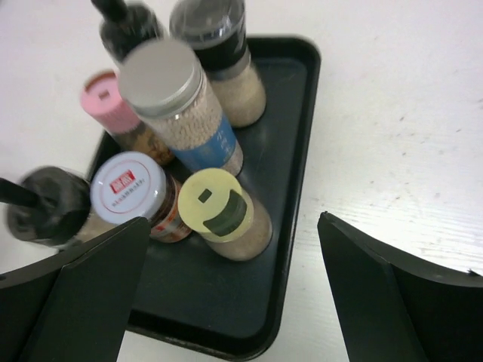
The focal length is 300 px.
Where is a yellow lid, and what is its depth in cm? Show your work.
Location: (207, 192)
Endpoints: (183, 220), (240, 185)
Apparent span = √((240 - 183)² + (220 - 185)²) = 67 px
Real span ≈ 4.4 cm
Depth = focal length × real span / apparent span = 300 × 4.4 / 67 = 19.7 cm
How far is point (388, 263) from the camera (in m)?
0.082
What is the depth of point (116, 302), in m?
0.110
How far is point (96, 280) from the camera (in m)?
0.097
